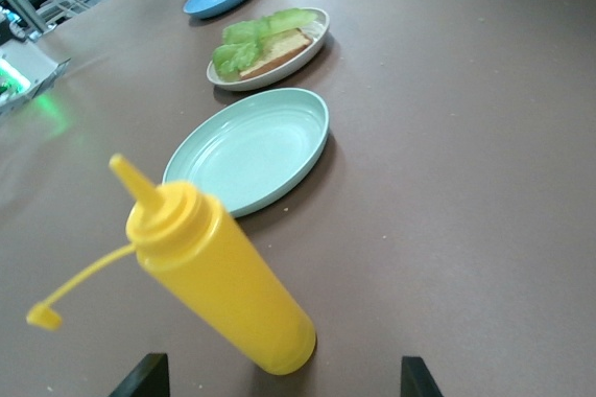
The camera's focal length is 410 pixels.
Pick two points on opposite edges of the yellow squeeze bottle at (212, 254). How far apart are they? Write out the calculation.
Real size ≈ 4.8 cm
Endpoints: (178, 298), (237, 224)
Apparent size = √((237 − 178)² + (298 − 224)²) = 95 px
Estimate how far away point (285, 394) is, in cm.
26.7
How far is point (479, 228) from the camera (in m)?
0.293
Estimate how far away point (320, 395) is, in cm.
25.7
